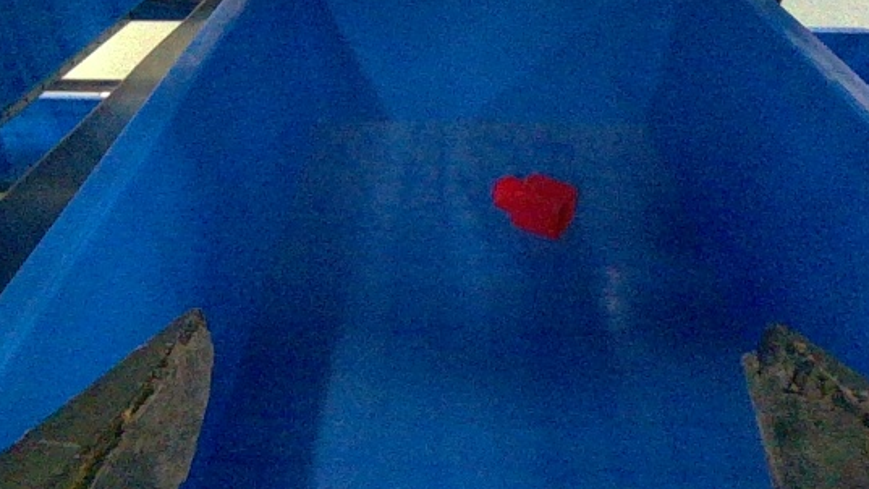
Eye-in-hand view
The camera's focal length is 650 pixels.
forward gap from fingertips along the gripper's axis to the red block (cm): 33
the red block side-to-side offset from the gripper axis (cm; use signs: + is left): -7
